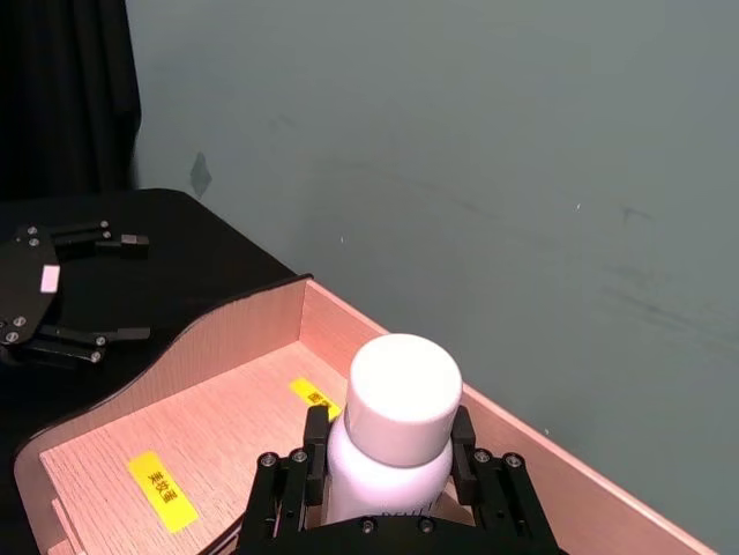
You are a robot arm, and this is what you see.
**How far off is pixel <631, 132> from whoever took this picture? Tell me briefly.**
The z-distance from the camera to pixel <631, 132> is 304 millimetres.

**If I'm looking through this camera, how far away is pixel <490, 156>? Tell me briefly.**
By my estimate, pixel <490, 156> is 380 millimetres from the camera.

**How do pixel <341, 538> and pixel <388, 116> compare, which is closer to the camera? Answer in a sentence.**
For pixel <341, 538> versus pixel <388, 116>, closer to the camera is pixel <341, 538>.

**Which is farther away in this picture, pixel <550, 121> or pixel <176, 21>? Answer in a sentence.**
Of the pair pixel <550, 121> and pixel <176, 21>, the one farther out is pixel <176, 21>.

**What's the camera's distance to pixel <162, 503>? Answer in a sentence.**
From where the picture was taken, pixel <162, 503> is about 219 millimetres away.

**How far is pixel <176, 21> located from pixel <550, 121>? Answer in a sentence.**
Pixel <550, 121> lies at a distance from pixel <176, 21> of about 603 millimetres.

